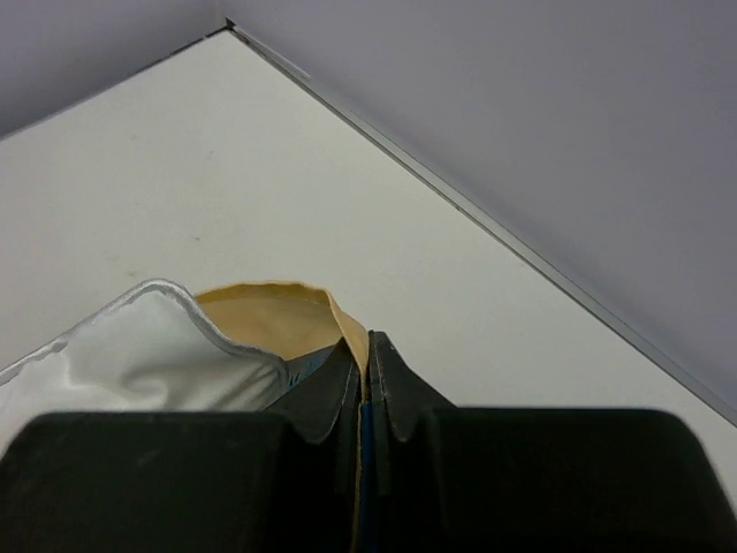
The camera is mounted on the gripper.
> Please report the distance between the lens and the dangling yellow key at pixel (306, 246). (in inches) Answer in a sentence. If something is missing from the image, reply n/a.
n/a
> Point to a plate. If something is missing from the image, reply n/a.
n/a
